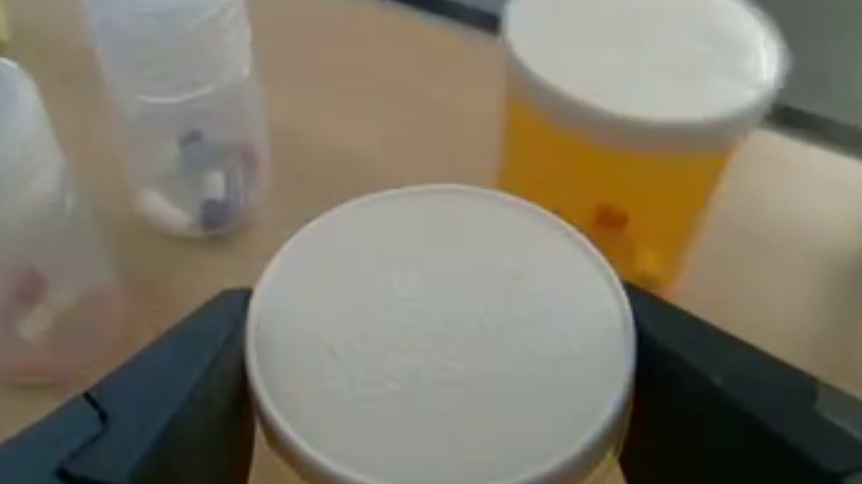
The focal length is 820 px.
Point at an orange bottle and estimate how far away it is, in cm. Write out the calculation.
Position in the image: (437, 386)
Endpoints: (258, 408), (628, 408)
Apparent size = 628 - 258 = 370 px
True size ≈ 3.9 cm
Distance from the camera = focal length × true size / apparent size = 820 × 3.9 / 370 = 8.6 cm
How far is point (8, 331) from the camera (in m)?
0.152
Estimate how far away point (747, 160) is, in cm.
20.6
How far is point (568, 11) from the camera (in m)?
0.137
